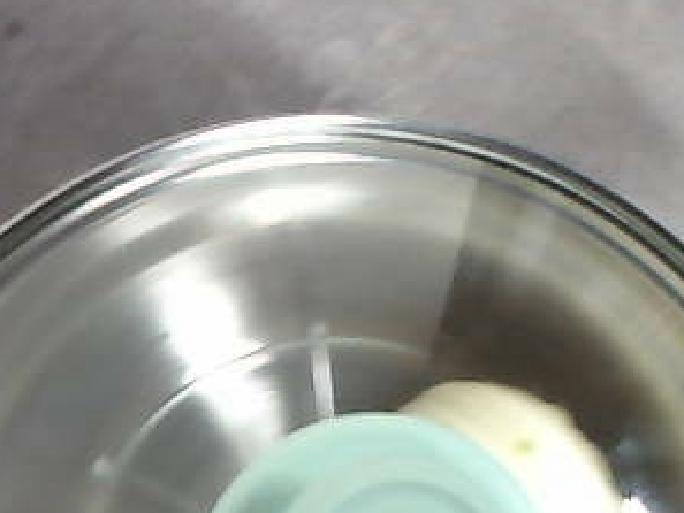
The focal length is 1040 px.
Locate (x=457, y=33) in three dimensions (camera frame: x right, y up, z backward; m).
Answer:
(0.038, 0.074, -0.355)

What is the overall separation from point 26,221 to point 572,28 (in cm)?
23.8

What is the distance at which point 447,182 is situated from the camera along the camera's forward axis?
18.5cm

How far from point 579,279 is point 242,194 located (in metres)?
0.06

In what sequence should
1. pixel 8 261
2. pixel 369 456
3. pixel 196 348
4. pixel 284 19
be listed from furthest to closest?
pixel 284 19
pixel 196 348
pixel 8 261
pixel 369 456

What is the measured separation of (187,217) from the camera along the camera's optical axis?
0.593 feet

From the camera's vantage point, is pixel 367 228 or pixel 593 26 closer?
pixel 367 228

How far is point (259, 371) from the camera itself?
19.9cm

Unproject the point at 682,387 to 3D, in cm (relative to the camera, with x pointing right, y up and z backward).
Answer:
(5.9, -2.3, -17.9)

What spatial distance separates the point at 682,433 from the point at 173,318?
0.302 ft

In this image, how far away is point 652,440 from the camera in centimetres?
18.0

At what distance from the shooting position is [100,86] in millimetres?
339

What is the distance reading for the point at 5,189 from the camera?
32.7 centimetres

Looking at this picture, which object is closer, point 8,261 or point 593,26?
point 8,261

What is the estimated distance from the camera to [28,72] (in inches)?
13.30

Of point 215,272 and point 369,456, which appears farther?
point 215,272

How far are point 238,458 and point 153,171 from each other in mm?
61

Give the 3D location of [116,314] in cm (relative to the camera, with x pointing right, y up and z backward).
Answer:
(-3.9, -1.0, -18.4)

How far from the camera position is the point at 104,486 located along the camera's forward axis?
0.19m

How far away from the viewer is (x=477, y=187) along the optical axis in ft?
0.61

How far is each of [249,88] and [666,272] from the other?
19.2cm

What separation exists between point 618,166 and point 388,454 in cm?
24.6

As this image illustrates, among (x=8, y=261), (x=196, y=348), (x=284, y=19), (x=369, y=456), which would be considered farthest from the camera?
(x=284, y=19)
